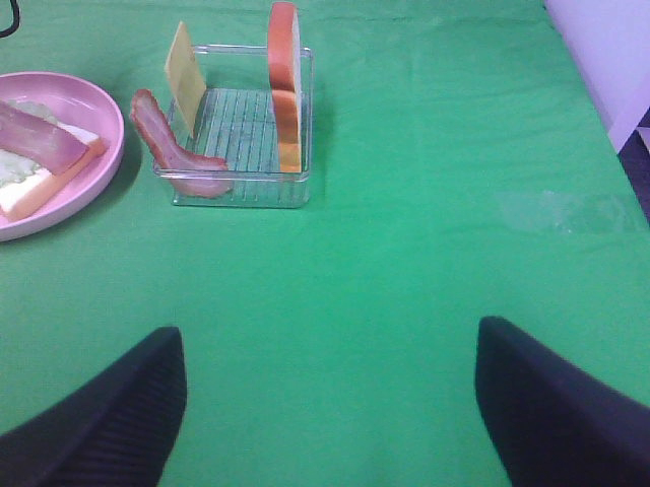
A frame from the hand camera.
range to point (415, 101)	56 centimeters
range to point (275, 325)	39 centimeters
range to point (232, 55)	60 centimeters
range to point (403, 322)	39 centimeters
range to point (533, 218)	46 centimeters
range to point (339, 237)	44 centimeters
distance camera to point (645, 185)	49 centimeters
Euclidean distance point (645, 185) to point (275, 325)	38 centimeters
